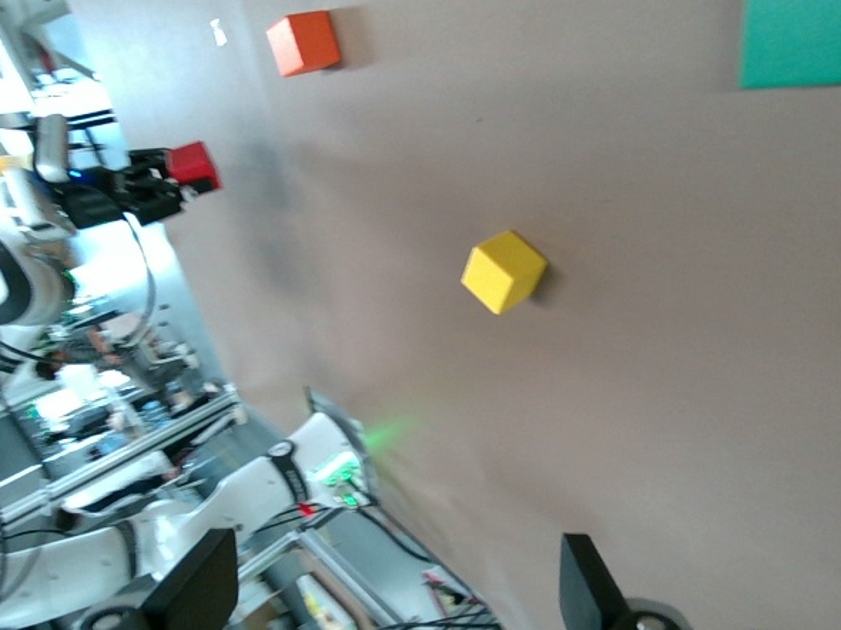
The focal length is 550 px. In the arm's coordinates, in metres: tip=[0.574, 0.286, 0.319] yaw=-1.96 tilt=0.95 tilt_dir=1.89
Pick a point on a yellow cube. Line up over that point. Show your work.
Yellow cube: pixel (502, 274)
Where the gripper would land: (797, 214)
Error right in the picture ≈ -0.190 m
Error up in the picture ≈ -0.106 m
Picture right, in the arm's axes = (cos(yaw), sin(yaw)) = (cos(-1.96), sin(-1.96)) = (-0.379, -0.925)
Picture up, in the arm's axes = (-sin(yaw), cos(yaw)) = (0.925, -0.379)
Move = error right * picture right + error up * picture up = -0.190 * (-0.379, -0.925) + (-0.106) * (0.925, -0.379) = (-0.026, 0.216) m
New position = tip + move = (0.574, 0.286) + (-0.026, 0.216) = (0.548, 0.502) m
Distance to move = sqrt((-0.026)^2 + 0.216^2) = 0.218 m
Already lined up (within 0.02 m)? 0.218 >= 0.02, so no
